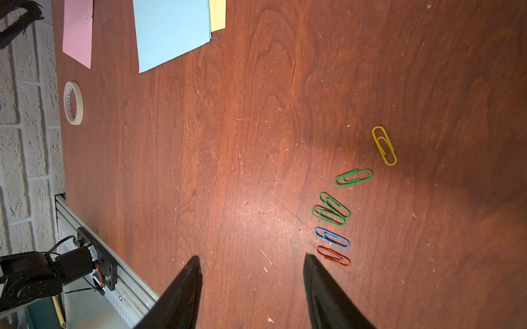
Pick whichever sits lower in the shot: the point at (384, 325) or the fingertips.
The point at (384, 325).

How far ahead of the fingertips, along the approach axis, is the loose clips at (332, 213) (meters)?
0.062m.

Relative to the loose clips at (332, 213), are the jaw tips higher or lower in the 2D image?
Lower.

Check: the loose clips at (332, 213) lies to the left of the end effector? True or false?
False.

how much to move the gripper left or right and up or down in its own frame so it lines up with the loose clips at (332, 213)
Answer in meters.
Right: 0.067m, down: 0.021m.

